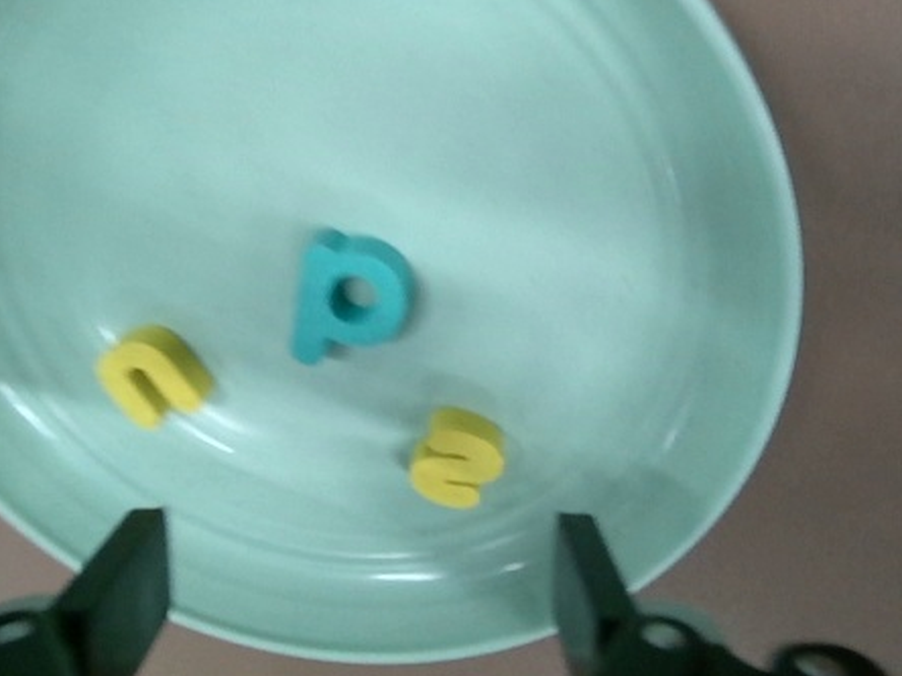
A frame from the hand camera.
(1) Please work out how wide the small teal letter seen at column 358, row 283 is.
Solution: Roughly 2.5 centimetres.
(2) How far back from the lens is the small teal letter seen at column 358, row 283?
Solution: Roughly 17.7 centimetres.
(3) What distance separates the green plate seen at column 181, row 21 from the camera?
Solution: Roughly 15.7 centimetres.
